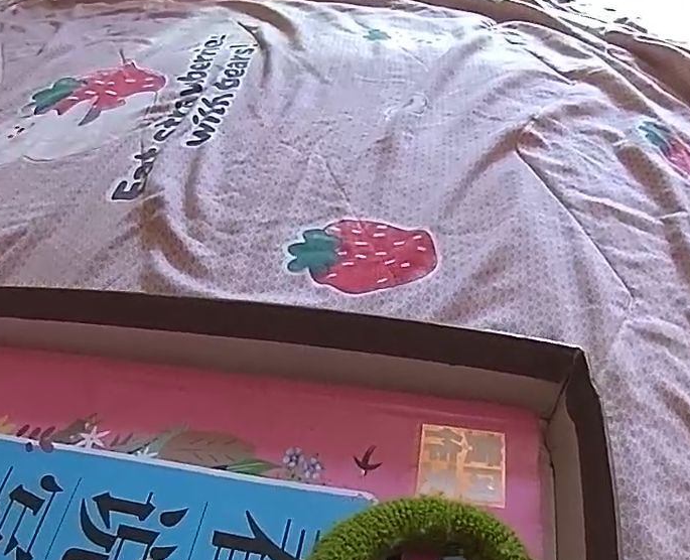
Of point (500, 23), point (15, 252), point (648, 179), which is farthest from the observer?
point (500, 23)

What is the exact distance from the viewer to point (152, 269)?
297 millimetres

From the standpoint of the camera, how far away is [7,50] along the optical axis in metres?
0.564

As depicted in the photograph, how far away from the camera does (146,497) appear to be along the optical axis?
0.198m

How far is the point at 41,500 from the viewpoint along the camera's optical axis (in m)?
0.195

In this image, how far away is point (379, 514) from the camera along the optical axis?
0.175 metres

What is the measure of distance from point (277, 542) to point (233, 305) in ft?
0.309

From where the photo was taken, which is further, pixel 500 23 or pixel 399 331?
pixel 500 23

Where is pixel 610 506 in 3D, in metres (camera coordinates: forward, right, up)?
(0.168, 0.083, -0.065)

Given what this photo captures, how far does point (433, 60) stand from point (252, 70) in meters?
0.146

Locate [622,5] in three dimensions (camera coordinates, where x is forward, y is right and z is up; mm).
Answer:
(767, 393, 413)

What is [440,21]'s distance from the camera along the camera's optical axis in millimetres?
571

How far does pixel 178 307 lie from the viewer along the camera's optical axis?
9.52 inches

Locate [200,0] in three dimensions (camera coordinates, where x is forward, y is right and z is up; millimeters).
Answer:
(643, -154, 326)

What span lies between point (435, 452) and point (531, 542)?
0.158ft

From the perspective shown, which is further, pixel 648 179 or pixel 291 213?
pixel 648 179

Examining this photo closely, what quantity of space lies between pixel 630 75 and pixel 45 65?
0.531 metres

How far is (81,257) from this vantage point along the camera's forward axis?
0.305m

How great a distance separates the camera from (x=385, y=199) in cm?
34.4

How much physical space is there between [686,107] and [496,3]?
0.240 metres

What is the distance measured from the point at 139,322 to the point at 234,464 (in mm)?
76

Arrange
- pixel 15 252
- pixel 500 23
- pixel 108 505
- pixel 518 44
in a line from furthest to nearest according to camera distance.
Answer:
pixel 500 23 → pixel 518 44 → pixel 15 252 → pixel 108 505

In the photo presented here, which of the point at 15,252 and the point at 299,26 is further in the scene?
the point at 299,26
